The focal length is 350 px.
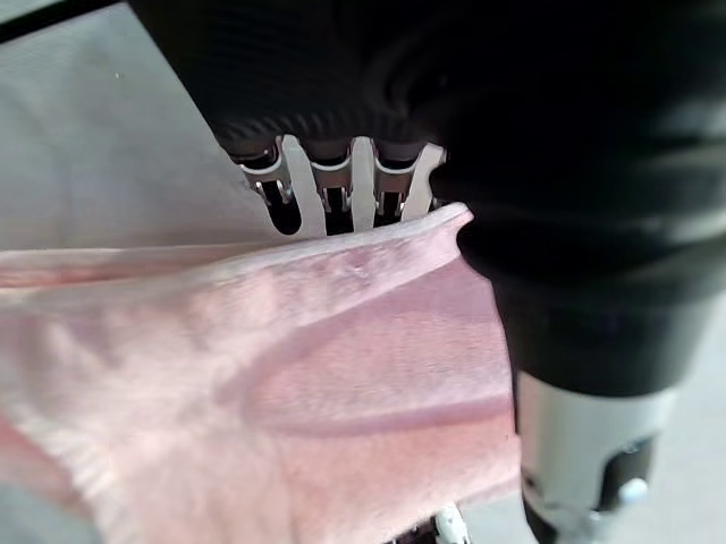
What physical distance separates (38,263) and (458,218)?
0.227 meters

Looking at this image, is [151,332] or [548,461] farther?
[151,332]

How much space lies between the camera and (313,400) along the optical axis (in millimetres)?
224

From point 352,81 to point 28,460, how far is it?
0.294 metres

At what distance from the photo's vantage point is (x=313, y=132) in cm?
9.2

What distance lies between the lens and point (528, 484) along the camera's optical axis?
80 millimetres

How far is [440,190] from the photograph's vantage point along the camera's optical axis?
0.075 m

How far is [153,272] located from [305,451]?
0.463 feet

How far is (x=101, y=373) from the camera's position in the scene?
0.189 meters

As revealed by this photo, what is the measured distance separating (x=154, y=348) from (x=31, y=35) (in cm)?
16.8

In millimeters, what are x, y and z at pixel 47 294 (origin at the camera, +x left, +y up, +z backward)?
(170, -1, -187)

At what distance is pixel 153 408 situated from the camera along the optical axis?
0.679ft

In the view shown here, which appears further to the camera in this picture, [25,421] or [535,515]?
[25,421]

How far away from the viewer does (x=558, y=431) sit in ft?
0.214

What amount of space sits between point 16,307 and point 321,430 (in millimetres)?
178

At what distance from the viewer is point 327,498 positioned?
0.723ft

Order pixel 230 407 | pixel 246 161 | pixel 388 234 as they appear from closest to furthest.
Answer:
1. pixel 246 161
2. pixel 388 234
3. pixel 230 407

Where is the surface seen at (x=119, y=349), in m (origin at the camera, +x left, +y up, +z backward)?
(0.132, -0.030, -0.188)

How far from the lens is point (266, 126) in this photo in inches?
3.69

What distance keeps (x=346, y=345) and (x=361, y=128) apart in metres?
0.148

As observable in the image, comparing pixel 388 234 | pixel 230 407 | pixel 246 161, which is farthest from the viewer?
pixel 230 407

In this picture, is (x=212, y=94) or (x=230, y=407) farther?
(x=230, y=407)

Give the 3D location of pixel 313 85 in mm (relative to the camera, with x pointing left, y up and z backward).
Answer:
(12, 44, -76)
